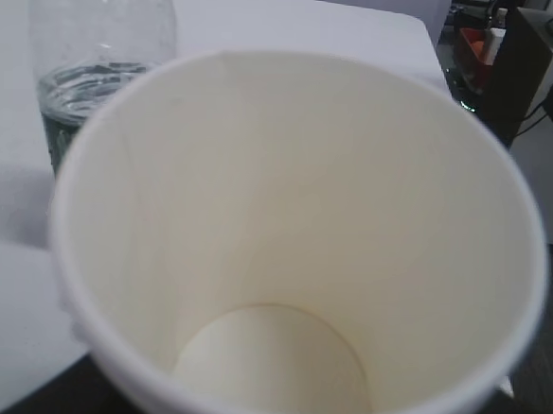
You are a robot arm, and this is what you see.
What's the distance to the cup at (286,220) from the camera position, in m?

0.128 m

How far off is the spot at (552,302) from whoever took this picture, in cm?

122.6 cm

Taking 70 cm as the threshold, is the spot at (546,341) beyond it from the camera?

yep

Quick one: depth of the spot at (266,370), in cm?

14.1 cm

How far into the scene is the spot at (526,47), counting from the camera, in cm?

118.0 cm

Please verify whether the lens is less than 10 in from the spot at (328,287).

yep

